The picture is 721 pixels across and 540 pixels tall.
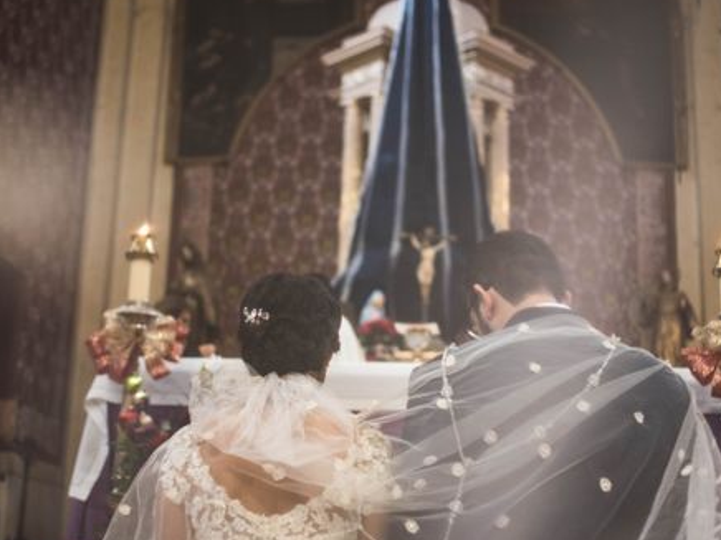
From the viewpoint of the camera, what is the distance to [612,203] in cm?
829

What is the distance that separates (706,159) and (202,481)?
696 cm

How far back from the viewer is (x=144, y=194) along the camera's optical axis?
27.3 ft

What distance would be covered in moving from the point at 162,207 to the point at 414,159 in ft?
9.96

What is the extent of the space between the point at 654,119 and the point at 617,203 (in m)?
0.76

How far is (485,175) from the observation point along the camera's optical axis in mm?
7429

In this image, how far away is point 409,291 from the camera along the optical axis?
6006 mm

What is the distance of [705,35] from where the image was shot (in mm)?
8455

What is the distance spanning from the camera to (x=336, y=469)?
2.02 meters

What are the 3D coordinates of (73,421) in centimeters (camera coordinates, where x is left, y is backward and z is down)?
(208, -773, 110)

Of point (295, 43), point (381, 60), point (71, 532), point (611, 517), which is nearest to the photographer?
point (611, 517)

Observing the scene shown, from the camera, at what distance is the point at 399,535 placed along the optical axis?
211 cm

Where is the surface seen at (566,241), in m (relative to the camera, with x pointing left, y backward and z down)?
(-1.59, -8.19, -0.22)

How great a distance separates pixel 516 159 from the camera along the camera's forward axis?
8.33 meters

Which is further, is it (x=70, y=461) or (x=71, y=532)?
(x=70, y=461)

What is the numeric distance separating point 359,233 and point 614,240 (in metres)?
3.13

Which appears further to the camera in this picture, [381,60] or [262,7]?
[262,7]

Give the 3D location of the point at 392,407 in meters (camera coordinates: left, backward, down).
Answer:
(-0.07, -2.31, 0.30)

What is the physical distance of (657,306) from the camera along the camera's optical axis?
7.15 metres

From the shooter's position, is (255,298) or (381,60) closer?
(255,298)

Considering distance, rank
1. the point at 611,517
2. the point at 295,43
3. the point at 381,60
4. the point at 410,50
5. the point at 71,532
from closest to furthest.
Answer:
the point at 611,517 < the point at 71,532 < the point at 410,50 < the point at 381,60 < the point at 295,43

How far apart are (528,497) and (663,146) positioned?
670cm

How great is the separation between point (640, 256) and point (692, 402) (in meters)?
6.13
